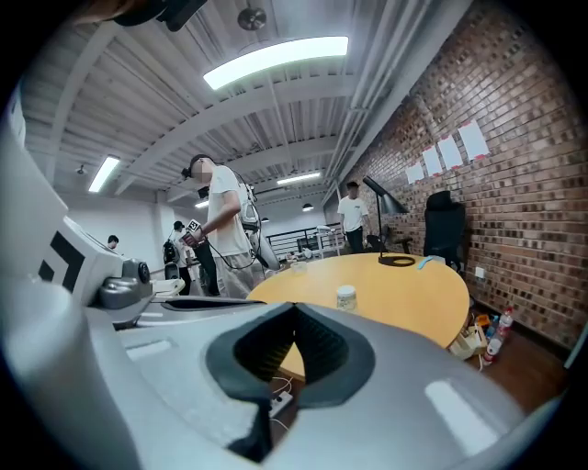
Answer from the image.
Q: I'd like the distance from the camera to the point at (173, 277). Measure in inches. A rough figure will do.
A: approximately 82 in
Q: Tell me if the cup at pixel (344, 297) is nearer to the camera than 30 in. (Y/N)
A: Y
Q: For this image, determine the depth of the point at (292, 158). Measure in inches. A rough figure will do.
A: approximately 119 in
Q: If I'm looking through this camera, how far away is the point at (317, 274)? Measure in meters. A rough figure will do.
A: approximately 0.83 m
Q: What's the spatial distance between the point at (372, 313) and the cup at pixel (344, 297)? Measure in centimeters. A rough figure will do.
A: approximately 12 cm
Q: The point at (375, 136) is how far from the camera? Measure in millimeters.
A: approximately 2044 mm
